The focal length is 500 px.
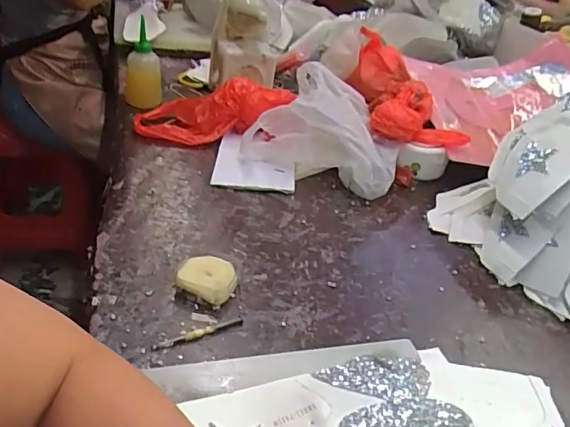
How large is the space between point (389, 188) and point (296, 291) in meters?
0.290

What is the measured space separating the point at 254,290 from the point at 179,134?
394 mm

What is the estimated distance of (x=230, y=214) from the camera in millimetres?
700

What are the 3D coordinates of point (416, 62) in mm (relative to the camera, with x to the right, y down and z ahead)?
(260, -301, 1020)

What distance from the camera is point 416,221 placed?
29.45 inches

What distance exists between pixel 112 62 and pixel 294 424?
3.642ft

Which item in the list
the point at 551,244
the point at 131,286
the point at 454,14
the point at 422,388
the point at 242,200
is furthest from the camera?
the point at 454,14

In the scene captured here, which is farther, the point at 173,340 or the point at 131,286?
the point at 131,286

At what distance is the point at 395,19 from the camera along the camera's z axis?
1.065m

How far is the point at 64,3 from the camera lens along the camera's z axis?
1.065 meters

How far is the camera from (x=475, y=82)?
102.9 centimetres

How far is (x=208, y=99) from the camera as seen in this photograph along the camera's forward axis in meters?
0.886

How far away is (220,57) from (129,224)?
0.545 meters

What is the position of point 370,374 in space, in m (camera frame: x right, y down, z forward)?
(0.066, 0.126, 0.398)

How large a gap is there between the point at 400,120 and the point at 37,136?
37.80 inches

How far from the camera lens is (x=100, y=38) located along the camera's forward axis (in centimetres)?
141.2

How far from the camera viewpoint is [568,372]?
54.0cm

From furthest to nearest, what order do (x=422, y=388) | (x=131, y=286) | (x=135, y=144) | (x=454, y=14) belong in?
(x=454, y=14), (x=135, y=144), (x=131, y=286), (x=422, y=388)

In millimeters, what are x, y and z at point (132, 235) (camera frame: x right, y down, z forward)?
(-195, 28, 634)

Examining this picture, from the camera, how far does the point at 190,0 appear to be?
54.23 inches

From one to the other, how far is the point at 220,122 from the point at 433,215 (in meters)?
0.390

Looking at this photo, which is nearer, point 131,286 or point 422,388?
point 422,388

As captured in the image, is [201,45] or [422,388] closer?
[422,388]
